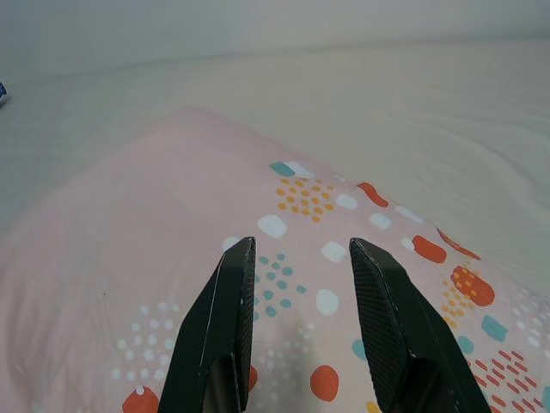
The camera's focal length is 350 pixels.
From the lens, the spot at (369, 299) is about 0.092 meters away.
Relative to the camera, the spot at (55, 225) sits at a depth of 0.303 meters.
From the lens, the spot at (24, 248) is about 0.291 meters away.
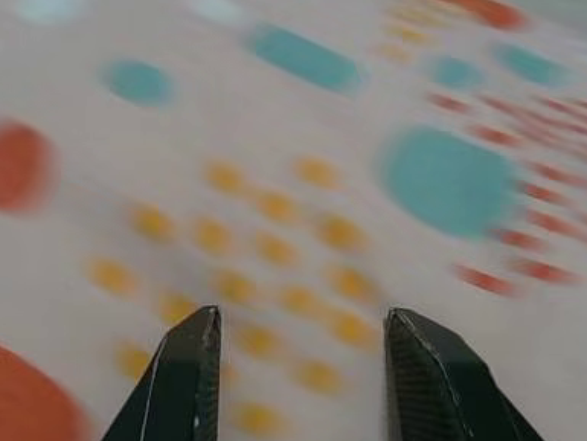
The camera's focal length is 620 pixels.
From the lens, the spot at (441, 249) is about 0.128 meters away.
Relative to the camera, the spot at (41, 191) sits at a depth of 0.123 meters.
From the lens, the spot at (336, 67) is about 0.161 meters away.
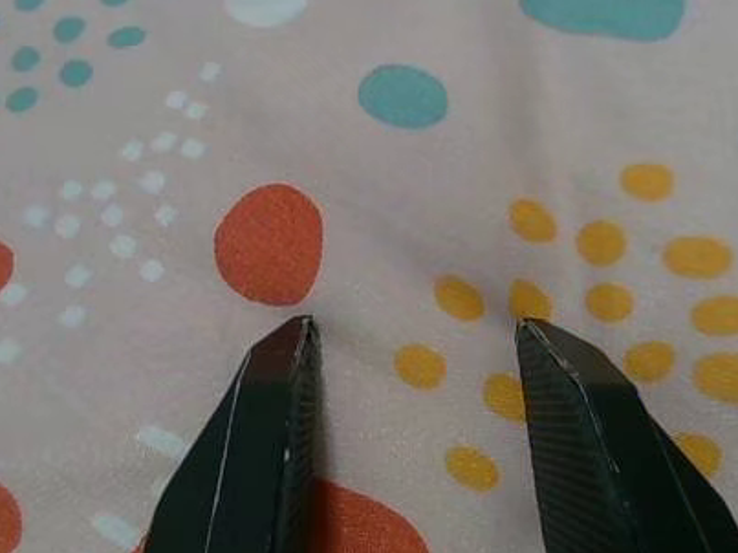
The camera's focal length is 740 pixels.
From the lens, the spot at (11, 92) is about 0.146 meters away.
Relative to the camera, the spot at (563, 323) sits at a depth of 0.114 meters.
From the lens, the spot at (260, 284) is about 0.118 meters away.
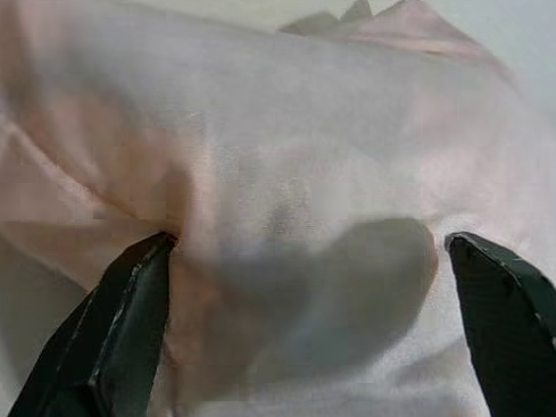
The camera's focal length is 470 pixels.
From the lens, the spot at (96, 247) is about 0.107 meters away.
Relative to the camera, the spot at (99, 181) sits at a depth of 0.102 meters.
From the lens, the spot at (185, 326) is about 0.108 meters away.
